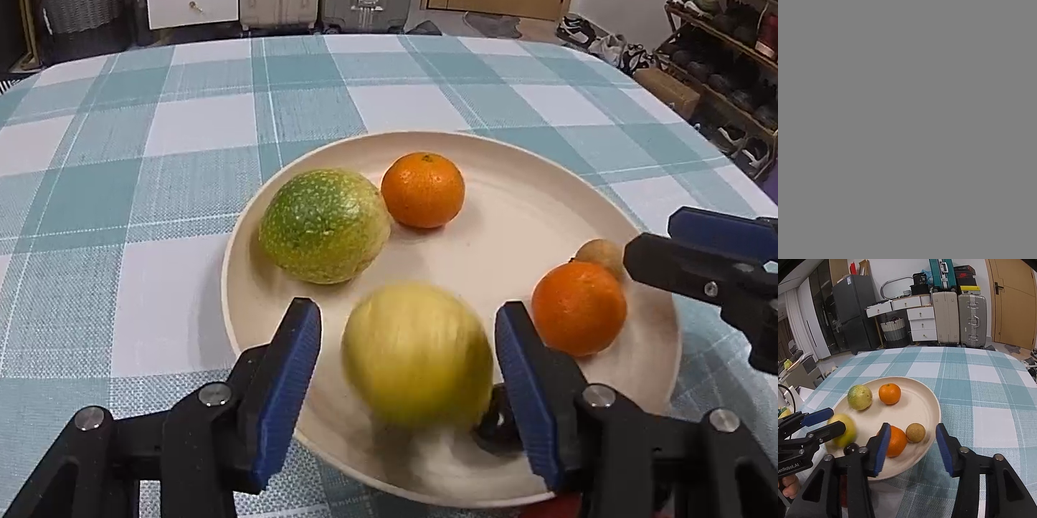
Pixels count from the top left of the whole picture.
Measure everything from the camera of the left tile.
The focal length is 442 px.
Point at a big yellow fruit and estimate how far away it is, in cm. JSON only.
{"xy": [416, 366], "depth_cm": 12.1}
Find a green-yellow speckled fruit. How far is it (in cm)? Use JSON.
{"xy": [324, 226], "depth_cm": 18.2}
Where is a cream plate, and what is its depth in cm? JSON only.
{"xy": [534, 212], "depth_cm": 27.2}
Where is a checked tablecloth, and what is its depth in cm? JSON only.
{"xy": [83, 206], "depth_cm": 22.7}
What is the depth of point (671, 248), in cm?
14.1
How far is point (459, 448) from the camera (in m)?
0.156
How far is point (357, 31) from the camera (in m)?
1.690
